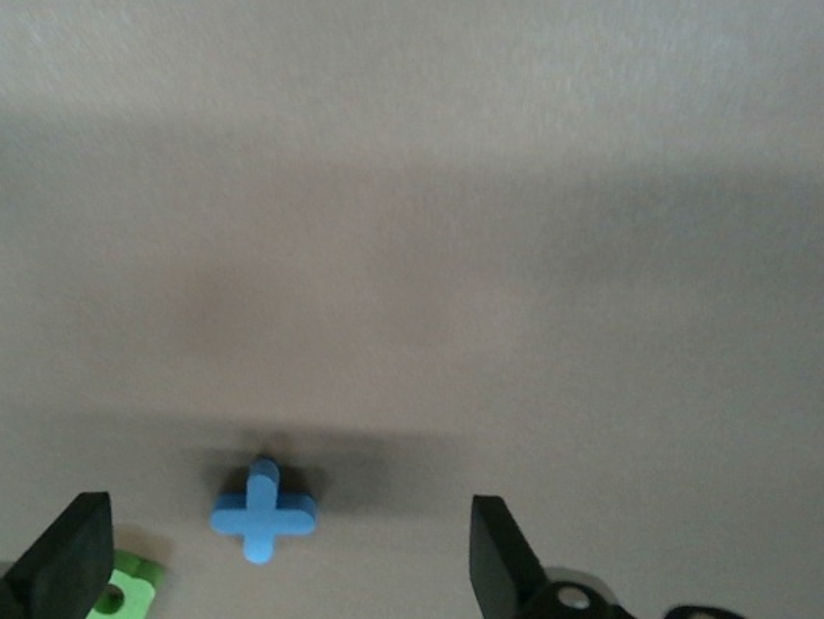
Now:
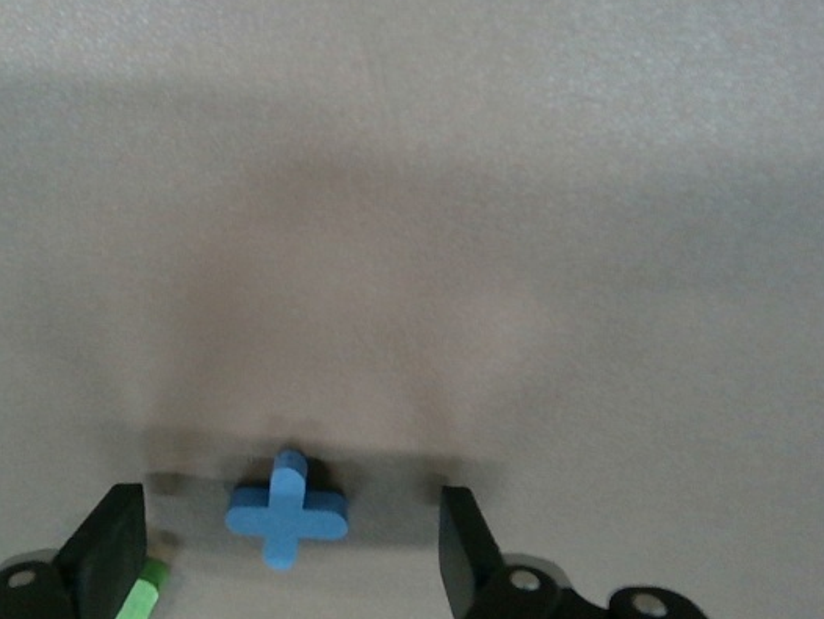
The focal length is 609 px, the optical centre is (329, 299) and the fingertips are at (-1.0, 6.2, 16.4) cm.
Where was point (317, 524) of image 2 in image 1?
[290, 521]
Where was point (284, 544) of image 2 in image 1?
[261, 541]
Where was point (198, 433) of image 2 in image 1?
[184, 432]
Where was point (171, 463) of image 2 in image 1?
[157, 461]
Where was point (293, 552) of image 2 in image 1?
[270, 547]
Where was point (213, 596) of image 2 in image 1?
[204, 590]
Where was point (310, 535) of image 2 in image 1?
[285, 531]
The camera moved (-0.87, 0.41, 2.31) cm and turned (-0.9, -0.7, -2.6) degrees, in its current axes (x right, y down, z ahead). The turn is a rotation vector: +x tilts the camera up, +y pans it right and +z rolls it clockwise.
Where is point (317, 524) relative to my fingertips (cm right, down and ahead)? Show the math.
Same point in image 1: (290, 521)
Lens distortion: small
With the camera's turn undone = (290, 521) rotated by (0.9, 0.7, 2.6) degrees = (288, 508)
Parallax in x = 288 − 317 = -29 px
Pixels from centre = 288 − 329 = -41 px
Depth = (focal length × move right − pixels from centre × move ahead) ÷ parallax = (609 × (-0.87) − (-41) × 2.31) ÷ (-29) = (-529.83 − (-94.71)) ÷ (-29) = -435.12 ÷ (-29) = 15.0 cm
Right of the camera = (x − centre x) × depth ÷ focal length = (317 − 329) × 15.0 ÷ 609 = -0.3 cm
Down from the camera = (y − centre y) × depth ÷ focal length = (524 − 299) × 15.0 ÷ 609 = 5.5 cm
Offset = (right, down, depth) − fingertips = (-0.3, 5.5, 15.0) − (-1.0, 6.2, 16.4) = (0.7, -0.7, -1.4) cm
Would closing now pinch that exact spot? yes
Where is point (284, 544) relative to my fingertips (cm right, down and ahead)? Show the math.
Same point in image 1: (261, 541)
Lens distortion: small
With the camera's turn undone = (261, 541) rotated by (0.9, 0.7, 2.6) degrees = (258, 527)
Parallax in x = 258 − 284 = -26 px
Pixels from centre = 258 − 329 = -71 px
Depth = (focal length × move right − pixels from centre × move ahead) ÷ parallax = (609 × (-0.87) − (-71) × 2.31) ÷ (-26) = (-529.83 − (-164.01)) ÷ (-26) = -365.82 ÷ (-26) = 14.1 cm
Right of the camera = (x − centre x) × depth ÷ focal length = (284 − 329) × 14.1 ÷ 609 = -1.0 cm
Down from the camera = (y − centre y) × depth ÷ focal length = (544 − 299) × 14.1 ÷ 609 = 5.7 cm
Offset = (right, down, depth) − fingertips = (-1.0, 5.7, 14.1) − (-1.0, 6.2, 16.4) = (0.0, -0.5, -2.3) cm
Would closing now pinch that exact spot? yes
